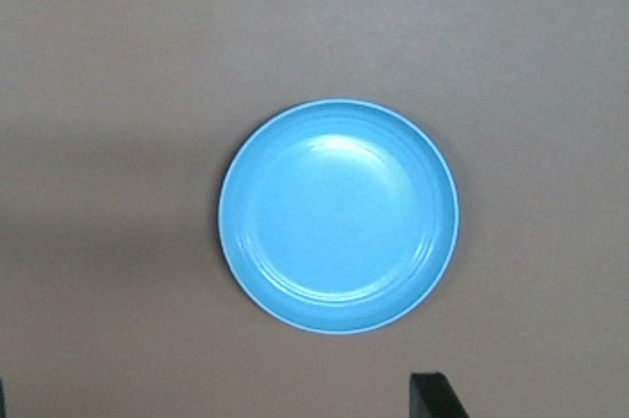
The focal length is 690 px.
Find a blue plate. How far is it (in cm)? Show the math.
Position in the image: (341, 211)
Edge pixels: (254, 133), (421, 299)
Apparent span = √((421 − 254)² + (299 − 133)²) = 235 px
True span ≈ 19.7 cm
Distance from the camera = focal length × true span / apparent span = 690 × 19.7 / 235 = 57.8 cm
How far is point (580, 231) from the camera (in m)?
0.586
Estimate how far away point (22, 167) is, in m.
0.591
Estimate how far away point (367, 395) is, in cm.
60.2
